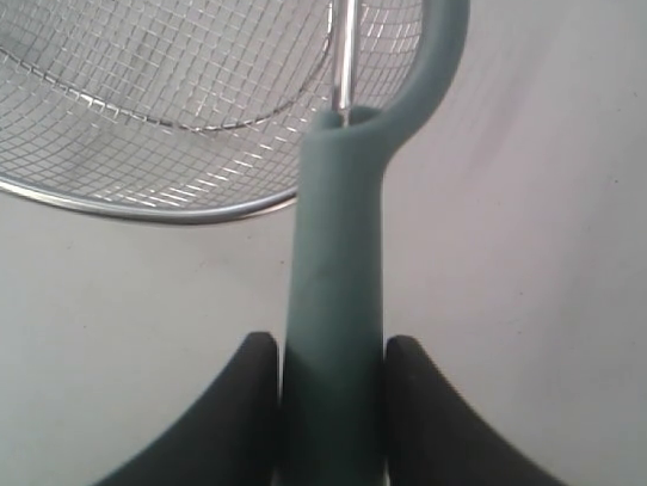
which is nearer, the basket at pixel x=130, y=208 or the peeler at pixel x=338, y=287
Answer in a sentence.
Between the basket at pixel x=130, y=208 and the peeler at pixel x=338, y=287, the lens is nearest to the peeler.
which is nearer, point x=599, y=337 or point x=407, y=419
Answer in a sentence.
Between point x=599, y=337 and point x=407, y=419, the lens is nearest to point x=407, y=419.
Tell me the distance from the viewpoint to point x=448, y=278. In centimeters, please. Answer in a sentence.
The distance from the camera to point x=448, y=278 comes out to 26.9 centimetres.
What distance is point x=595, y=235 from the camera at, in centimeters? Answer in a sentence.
The camera is separated from point x=595, y=235 by 26.1 centimetres.
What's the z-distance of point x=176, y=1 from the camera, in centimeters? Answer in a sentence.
The z-distance from the camera to point x=176, y=1 is 27.8 centimetres.
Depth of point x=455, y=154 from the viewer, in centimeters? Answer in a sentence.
Point x=455, y=154 appears at a camera distance of 26.7 centimetres.
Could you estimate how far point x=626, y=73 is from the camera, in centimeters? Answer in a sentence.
The range from the camera to point x=626, y=73 is 25.9 centimetres.
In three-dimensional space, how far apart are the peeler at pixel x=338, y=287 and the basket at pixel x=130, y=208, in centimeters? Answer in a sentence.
The distance from the peeler at pixel x=338, y=287 to the basket at pixel x=130, y=208 is 14.2 centimetres.
